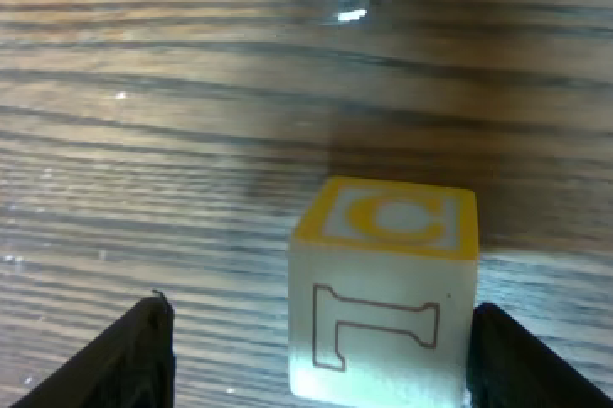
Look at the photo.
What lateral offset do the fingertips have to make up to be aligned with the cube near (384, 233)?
Right: 0.9 cm.
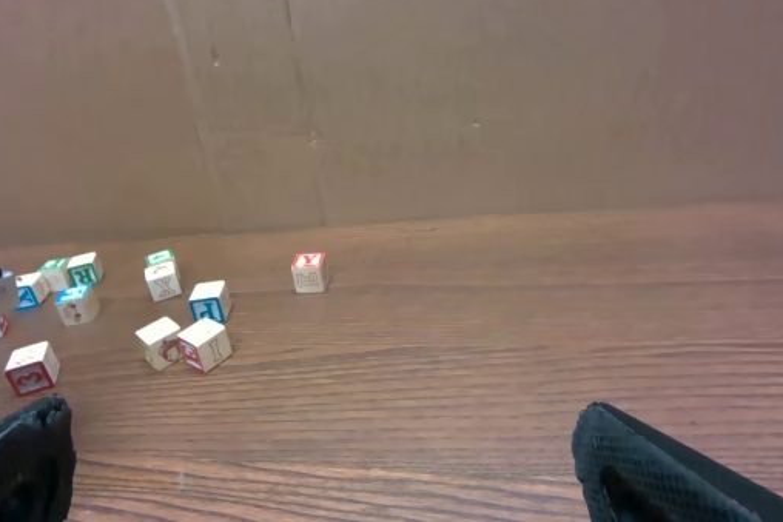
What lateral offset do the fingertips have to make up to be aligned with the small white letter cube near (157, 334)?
Left: 15.5 cm.
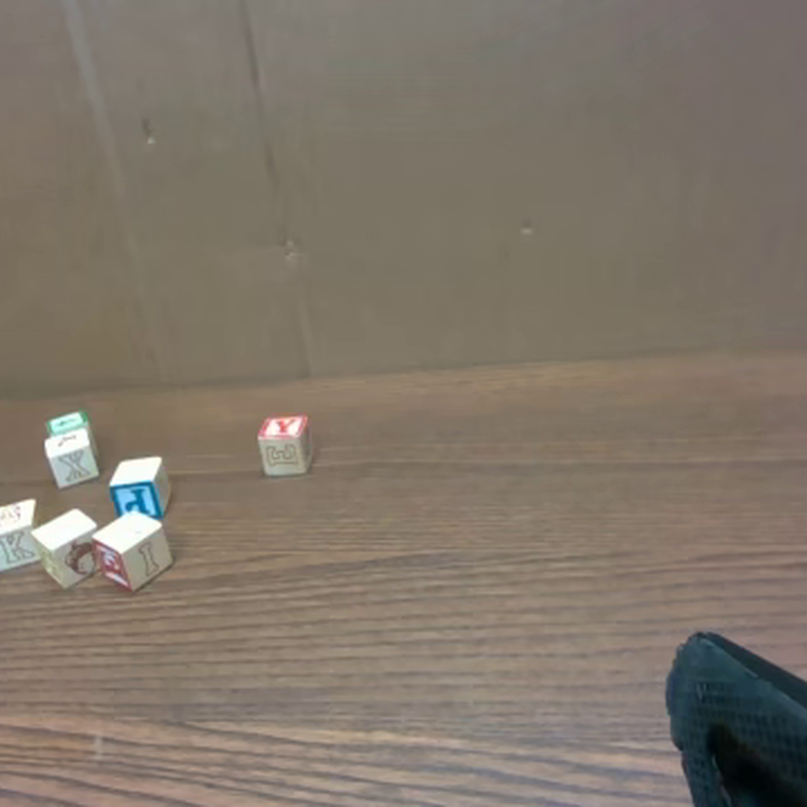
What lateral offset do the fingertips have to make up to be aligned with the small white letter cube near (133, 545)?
Left: 10.9 cm.
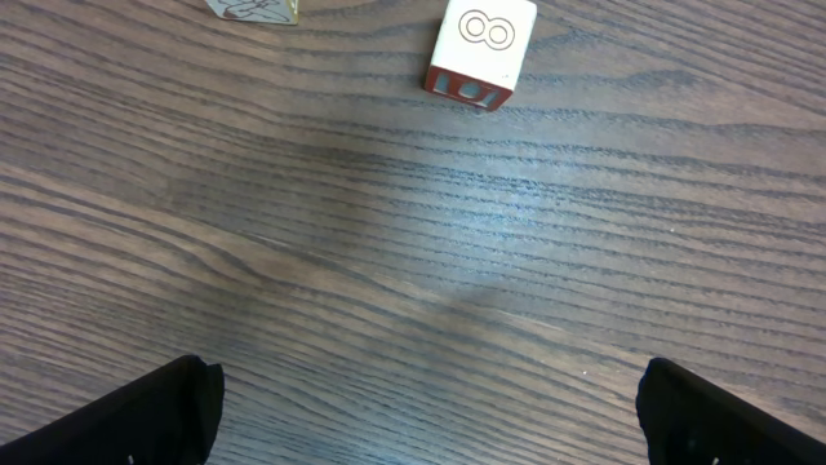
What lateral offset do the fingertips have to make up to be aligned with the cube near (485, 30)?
Right: 2.4 cm.
